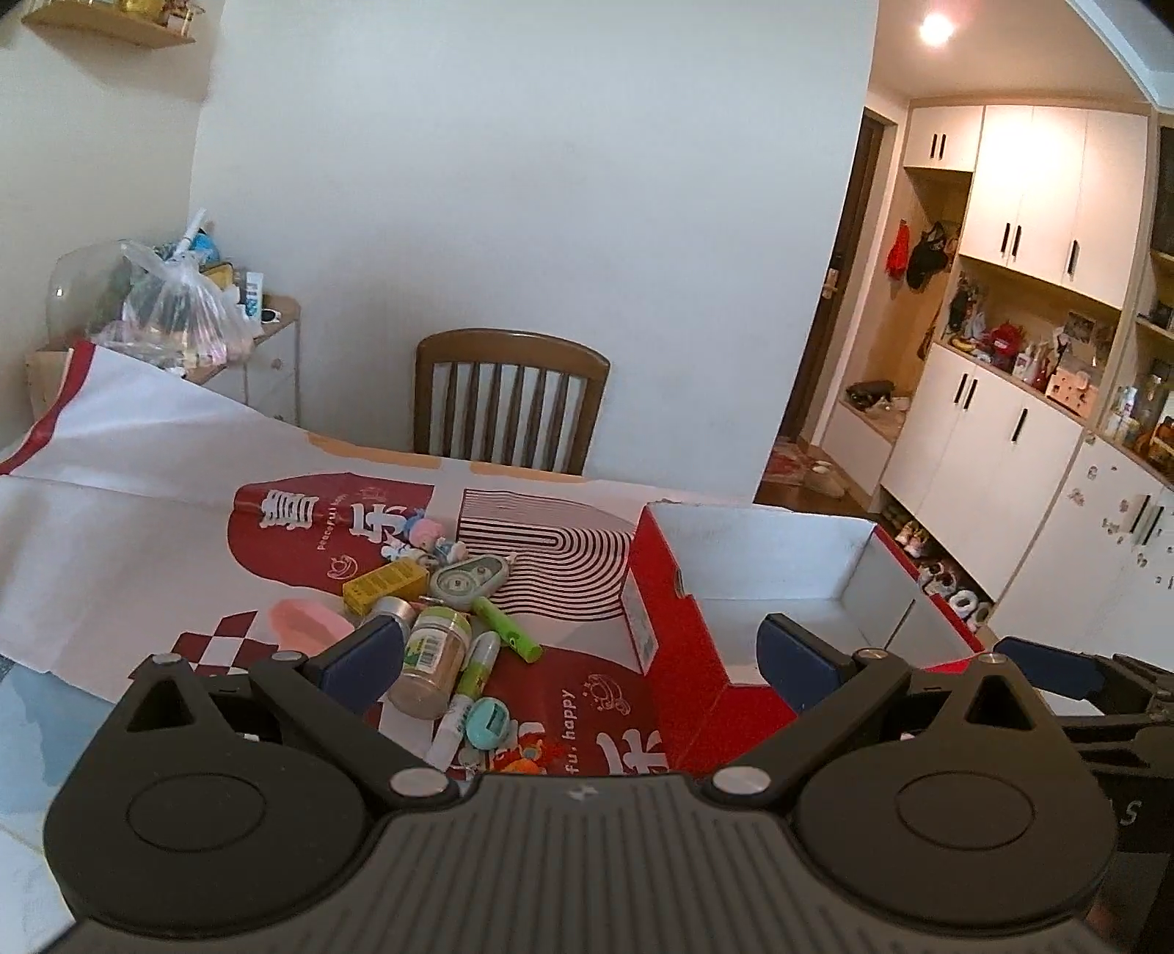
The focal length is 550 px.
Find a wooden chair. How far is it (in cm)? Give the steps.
Position in the image: (510, 399)
Endpoints: (413, 384), (598, 410)
Size in pixels = √((598 - 413)² + (410 - 384)²) = 187 px
Physical size ≈ 44.9 cm
Distance = focal length × physical size / size in pixels = 550 × 44.9 / 187 = 132.1 cm
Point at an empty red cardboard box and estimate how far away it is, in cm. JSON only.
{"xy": [687, 646], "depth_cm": 37.4}
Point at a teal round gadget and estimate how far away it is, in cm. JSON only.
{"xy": [489, 723], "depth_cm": 35.5}
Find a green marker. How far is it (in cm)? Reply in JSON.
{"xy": [506, 629], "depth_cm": 44.2}
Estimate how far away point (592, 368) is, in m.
1.282
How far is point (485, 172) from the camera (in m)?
1.074
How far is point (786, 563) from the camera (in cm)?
55.1
